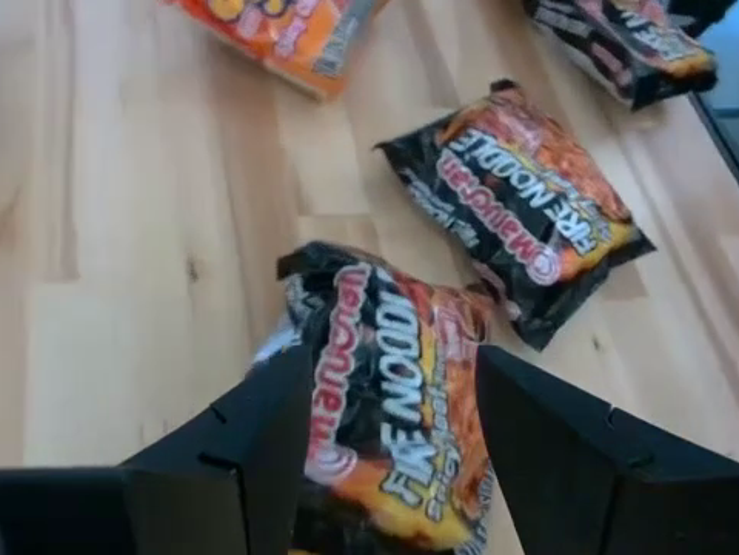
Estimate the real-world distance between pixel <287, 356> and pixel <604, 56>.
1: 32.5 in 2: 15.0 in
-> 2
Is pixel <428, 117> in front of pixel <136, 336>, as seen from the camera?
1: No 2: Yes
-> 1
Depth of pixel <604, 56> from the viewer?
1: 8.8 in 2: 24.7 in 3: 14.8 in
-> 3
